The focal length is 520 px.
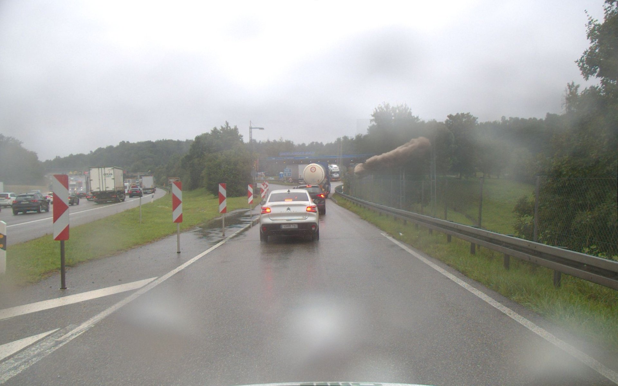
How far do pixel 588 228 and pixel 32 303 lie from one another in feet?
29.5

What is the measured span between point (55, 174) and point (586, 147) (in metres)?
8.86

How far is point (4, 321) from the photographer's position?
20.1 ft

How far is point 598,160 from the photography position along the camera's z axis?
8654 millimetres

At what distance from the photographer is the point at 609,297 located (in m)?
7.04

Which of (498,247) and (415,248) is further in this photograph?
(415,248)

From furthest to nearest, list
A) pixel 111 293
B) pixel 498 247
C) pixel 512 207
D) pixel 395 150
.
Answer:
pixel 395 150
pixel 512 207
pixel 498 247
pixel 111 293

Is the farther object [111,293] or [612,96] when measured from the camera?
[612,96]

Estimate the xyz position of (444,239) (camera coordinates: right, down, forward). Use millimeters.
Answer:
(3459, 1261, 13733)

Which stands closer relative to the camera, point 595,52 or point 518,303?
point 518,303

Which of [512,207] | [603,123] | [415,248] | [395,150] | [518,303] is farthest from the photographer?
[395,150]

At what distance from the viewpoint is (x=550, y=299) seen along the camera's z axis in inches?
273

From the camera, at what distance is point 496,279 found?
864 centimetres

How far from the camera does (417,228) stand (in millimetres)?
17343

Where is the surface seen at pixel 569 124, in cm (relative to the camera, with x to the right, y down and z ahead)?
(478, -117, 972)

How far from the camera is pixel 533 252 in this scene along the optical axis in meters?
7.99

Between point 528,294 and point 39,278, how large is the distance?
7.96 meters

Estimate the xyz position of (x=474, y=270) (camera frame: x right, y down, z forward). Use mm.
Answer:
(2986, 1429, 9676)

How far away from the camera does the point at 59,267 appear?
33.9 feet

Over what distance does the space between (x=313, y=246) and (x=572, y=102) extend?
7.22m

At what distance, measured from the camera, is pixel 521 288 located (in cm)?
792

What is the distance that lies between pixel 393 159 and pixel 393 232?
16.9 m

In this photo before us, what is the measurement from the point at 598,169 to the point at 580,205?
1.50 m
